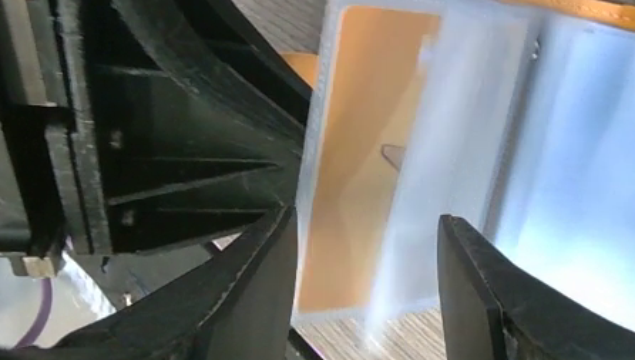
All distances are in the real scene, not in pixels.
1. Could you work out the distance between the spot at pixel (154, 51) and the spot at pixel (528, 90)? Roughly is fine. Say it as you would aloud.
ten centimetres
2. Work out whether the spot at pixel (528, 90) or the spot at pixel (378, 37) is the more distant one.
the spot at pixel (528, 90)
3. Need depth of the spot at pixel (79, 78) from the camera. Roughly is fine. Say it as you would aloud.
thirteen centimetres
